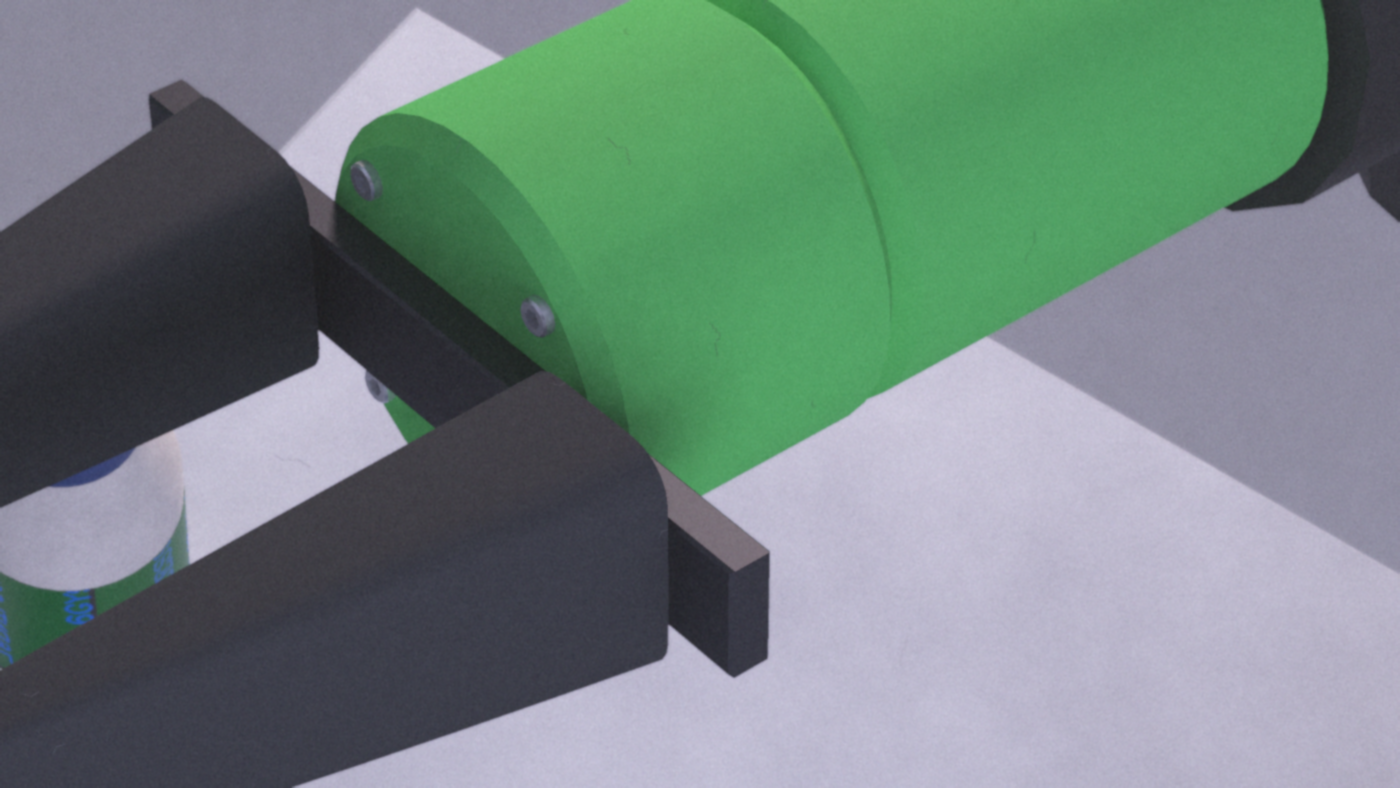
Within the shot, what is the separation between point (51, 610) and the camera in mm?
757

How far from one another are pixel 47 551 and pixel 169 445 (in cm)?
3.2

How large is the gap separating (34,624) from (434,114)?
325 millimetres

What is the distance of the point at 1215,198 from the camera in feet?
1.696

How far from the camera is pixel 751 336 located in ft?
1.521

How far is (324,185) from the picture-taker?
88.1cm

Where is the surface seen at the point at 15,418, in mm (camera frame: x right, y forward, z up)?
(-81, 463, -3)

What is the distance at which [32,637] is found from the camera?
76.8 cm

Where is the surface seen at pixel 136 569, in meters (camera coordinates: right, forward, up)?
(-0.109, 0.754, -0.034)

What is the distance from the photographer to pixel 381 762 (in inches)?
31.51

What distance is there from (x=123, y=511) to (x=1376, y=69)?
0.309 m

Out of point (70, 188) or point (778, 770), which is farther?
point (778, 770)

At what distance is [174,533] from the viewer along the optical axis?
761mm

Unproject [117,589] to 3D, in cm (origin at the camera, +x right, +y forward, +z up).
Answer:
(-11.3, 75.5, -3.8)

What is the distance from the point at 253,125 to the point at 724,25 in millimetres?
1587

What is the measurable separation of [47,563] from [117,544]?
0.045ft

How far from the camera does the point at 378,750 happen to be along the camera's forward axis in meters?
0.437

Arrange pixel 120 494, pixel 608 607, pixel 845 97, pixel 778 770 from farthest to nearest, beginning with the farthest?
pixel 778 770
pixel 120 494
pixel 845 97
pixel 608 607

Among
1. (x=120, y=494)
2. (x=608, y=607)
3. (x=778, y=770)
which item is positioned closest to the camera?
(x=608, y=607)

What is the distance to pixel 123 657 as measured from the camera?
16.37 inches

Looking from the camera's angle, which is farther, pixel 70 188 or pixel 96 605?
pixel 96 605

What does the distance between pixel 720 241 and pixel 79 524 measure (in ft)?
1.006
